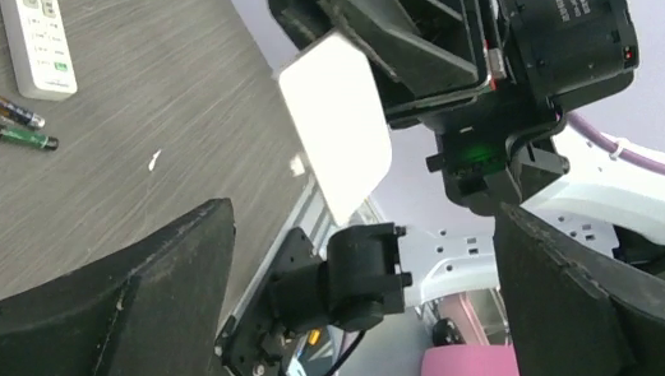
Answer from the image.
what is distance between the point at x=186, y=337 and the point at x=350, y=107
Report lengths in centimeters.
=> Somewhere around 7.5 cm.
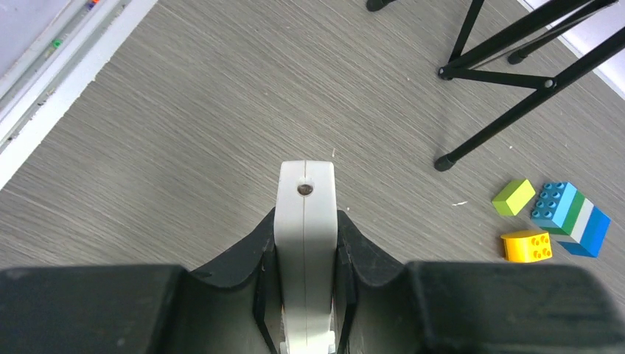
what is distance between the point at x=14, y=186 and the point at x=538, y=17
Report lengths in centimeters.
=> Somewhere around 50.3 cm.
